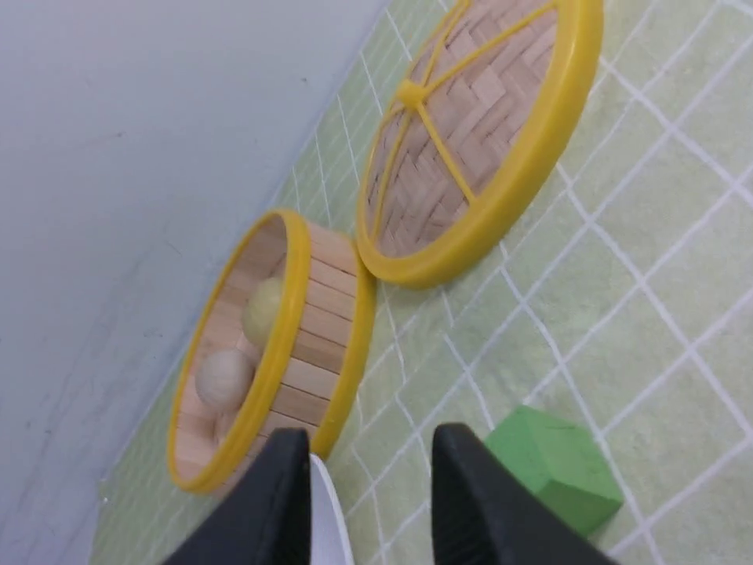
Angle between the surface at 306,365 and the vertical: 0°
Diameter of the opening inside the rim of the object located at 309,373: 20.3 centimetres
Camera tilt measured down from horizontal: 25°
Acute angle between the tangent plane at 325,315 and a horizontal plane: 89°
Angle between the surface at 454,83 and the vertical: 78°
